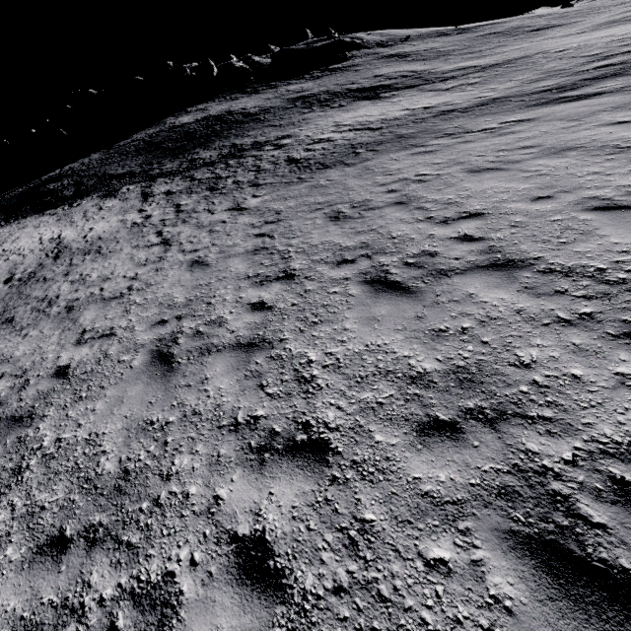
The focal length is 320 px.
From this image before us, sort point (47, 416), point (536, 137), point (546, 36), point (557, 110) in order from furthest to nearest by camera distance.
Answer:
1. point (546, 36)
2. point (557, 110)
3. point (536, 137)
4. point (47, 416)

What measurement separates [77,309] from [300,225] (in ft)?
21.9

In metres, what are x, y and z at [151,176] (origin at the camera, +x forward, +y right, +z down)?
(25.33, -13.18, -11.12)

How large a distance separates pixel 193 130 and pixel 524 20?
60.0 metres

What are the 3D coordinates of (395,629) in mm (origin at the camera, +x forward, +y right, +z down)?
(2088, 532, 2078)

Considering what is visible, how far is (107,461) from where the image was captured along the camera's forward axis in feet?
13.1

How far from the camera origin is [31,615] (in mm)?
2799

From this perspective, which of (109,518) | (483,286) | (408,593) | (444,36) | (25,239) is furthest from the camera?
(444,36)

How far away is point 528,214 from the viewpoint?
5.98m

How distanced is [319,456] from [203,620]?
1.50 metres

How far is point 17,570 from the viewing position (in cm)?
317

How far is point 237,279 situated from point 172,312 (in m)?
1.59

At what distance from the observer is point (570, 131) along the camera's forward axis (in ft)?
30.5

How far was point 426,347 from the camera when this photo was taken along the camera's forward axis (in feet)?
13.1

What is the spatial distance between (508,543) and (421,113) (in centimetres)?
2179

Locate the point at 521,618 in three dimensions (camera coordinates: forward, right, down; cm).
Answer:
(197, 128, 189)

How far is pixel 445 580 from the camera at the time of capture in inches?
87.0

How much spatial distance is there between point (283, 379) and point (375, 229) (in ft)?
15.3

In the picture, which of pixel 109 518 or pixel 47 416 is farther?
pixel 47 416

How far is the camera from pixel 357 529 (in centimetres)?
261

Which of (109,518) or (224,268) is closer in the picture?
(109,518)

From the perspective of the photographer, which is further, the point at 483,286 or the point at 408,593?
the point at 483,286

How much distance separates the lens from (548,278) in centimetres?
439
